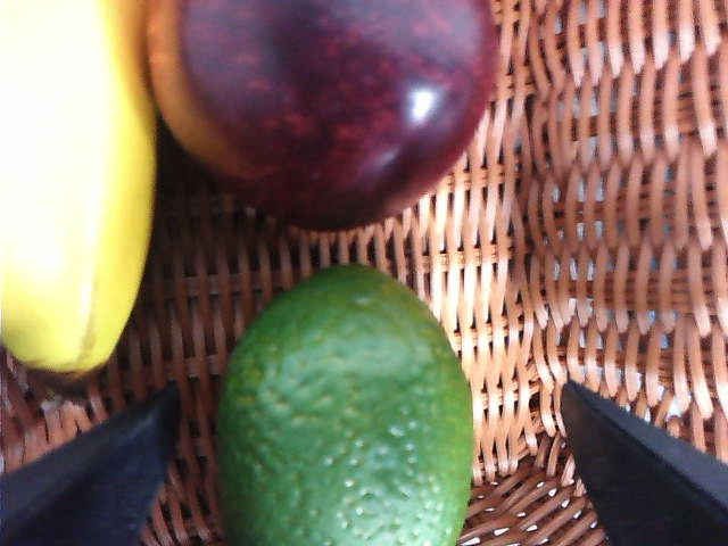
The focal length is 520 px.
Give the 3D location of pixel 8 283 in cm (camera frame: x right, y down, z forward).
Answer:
(-6.8, 0.2, 9.7)

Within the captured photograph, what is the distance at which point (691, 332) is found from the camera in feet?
0.40

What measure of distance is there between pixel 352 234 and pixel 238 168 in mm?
55

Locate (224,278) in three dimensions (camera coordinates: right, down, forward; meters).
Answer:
(-0.041, 0.001, 0.142)

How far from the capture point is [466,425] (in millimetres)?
115

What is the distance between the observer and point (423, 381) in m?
0.10

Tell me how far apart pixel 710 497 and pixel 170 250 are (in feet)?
0.42

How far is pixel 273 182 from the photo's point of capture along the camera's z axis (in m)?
0.10

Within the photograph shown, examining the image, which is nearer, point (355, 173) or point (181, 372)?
point (355, 173)

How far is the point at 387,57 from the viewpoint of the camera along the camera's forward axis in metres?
0.08

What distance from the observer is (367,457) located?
9.8 cm

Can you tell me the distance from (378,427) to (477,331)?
6.7 cm

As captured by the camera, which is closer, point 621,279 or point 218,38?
point 218,38

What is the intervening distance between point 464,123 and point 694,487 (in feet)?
0.23

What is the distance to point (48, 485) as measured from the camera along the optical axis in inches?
3.15

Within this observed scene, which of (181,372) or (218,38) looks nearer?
(218,38)

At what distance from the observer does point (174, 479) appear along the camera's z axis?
0.14m
